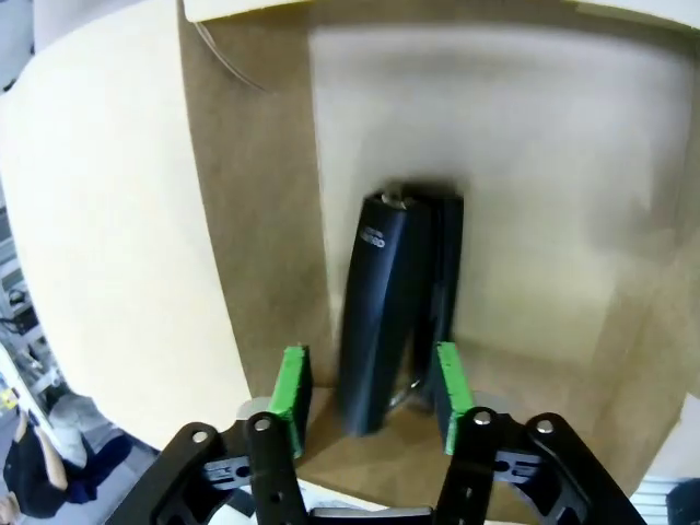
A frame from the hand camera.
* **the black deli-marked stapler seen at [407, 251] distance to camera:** 7 in
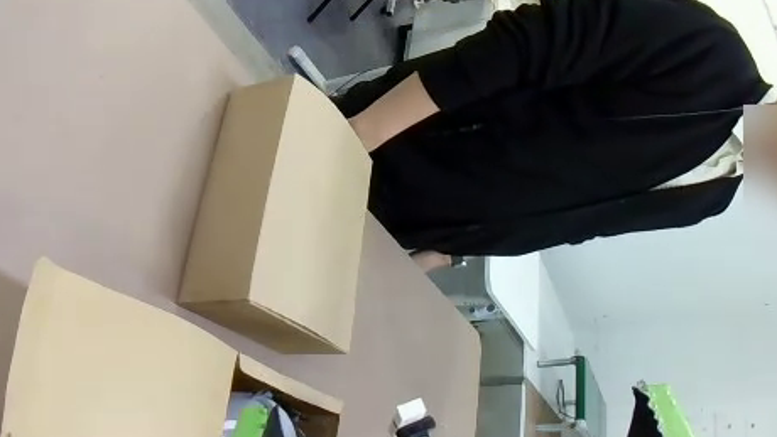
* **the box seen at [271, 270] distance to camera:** 21 in
